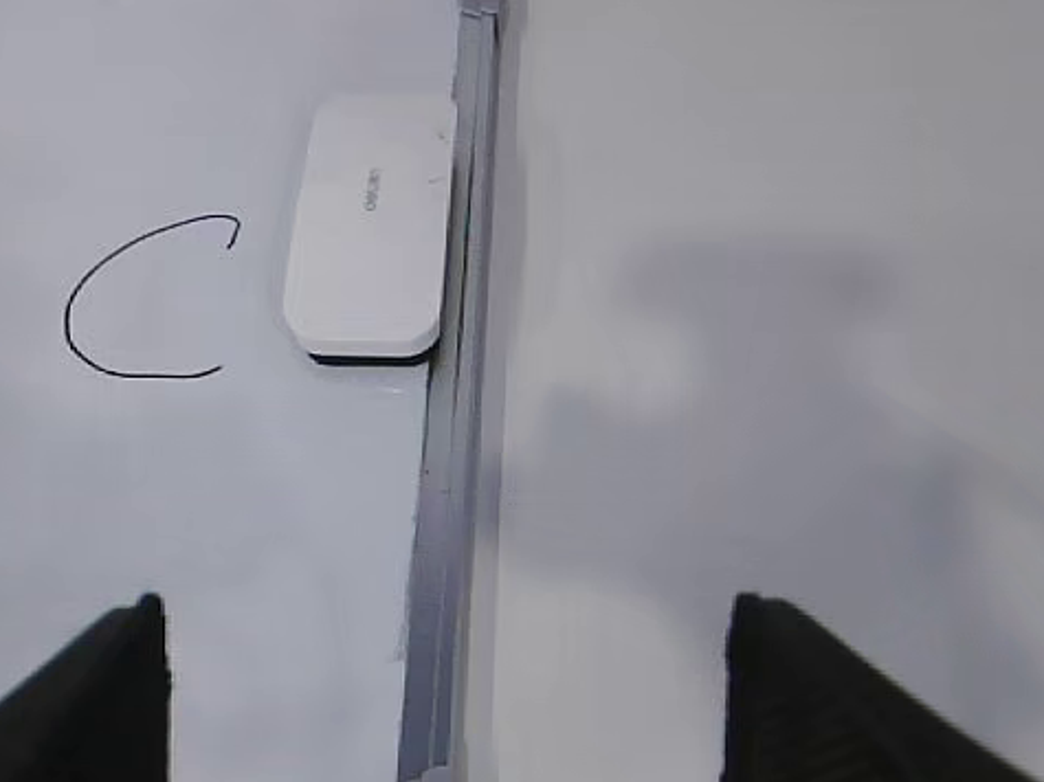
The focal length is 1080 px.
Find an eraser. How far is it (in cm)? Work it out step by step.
Location: (374, 229)
Endpoints: (296, 222), (447, 234)
Size in pixels = √((447 − 296)² + (234 − 222)²) = 151 px
True size ≈ 6.0 cm
Depth = focal length × true size ÷ size in pixels = 1080 × 6.0 ÷ 151 = 42.9 cm
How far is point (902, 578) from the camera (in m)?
0.384
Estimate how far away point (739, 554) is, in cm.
39.3
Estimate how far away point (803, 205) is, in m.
0.467
